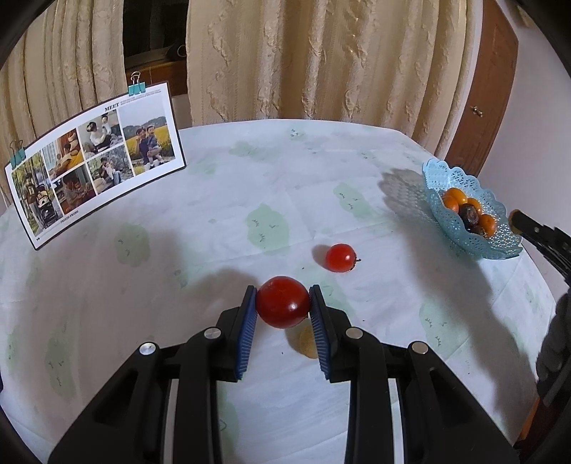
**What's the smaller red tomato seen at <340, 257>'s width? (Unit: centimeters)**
3.0 centimeters

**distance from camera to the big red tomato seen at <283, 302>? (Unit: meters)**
0.109 meters

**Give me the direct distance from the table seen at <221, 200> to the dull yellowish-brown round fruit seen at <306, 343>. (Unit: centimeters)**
19.2 centimeters

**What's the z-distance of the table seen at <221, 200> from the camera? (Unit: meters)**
0.259 meters

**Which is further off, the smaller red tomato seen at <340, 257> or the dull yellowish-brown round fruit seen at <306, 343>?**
the smaller red tomato

